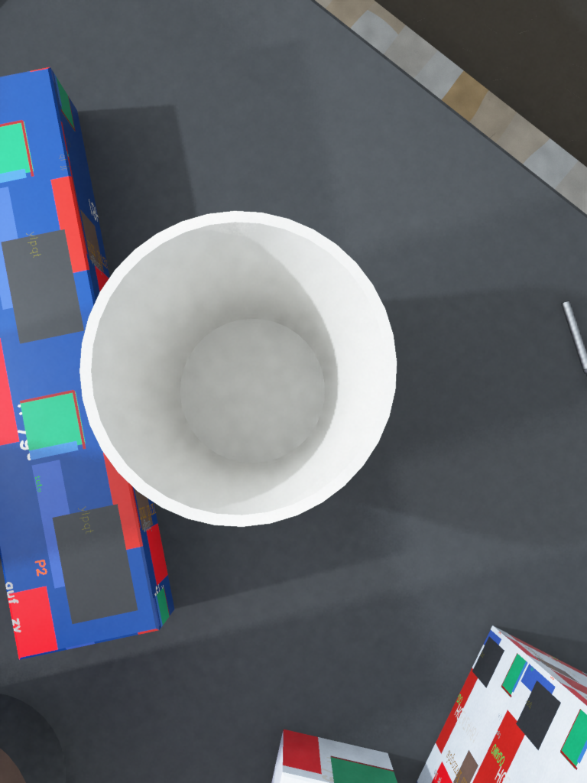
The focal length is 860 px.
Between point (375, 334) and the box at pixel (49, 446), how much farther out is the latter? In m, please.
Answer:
My estimate is 0.045 m.
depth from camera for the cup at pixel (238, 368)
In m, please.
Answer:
It's about 0.320 m away.
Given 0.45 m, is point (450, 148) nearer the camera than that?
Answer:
Yep
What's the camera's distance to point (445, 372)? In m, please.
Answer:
Point (445, 372) sits about 0.325 m away.
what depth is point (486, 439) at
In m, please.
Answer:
I'd say 0.323 m.
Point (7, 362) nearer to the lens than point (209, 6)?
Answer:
Yep
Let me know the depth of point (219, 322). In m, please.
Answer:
It's about 0.317 m away.
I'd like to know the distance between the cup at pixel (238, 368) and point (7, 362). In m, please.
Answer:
They're about 0.083 m apart.
